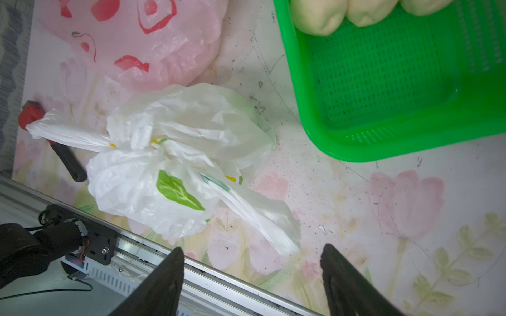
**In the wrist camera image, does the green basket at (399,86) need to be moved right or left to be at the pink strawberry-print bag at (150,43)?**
left

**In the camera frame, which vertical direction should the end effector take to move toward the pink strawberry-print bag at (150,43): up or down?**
up

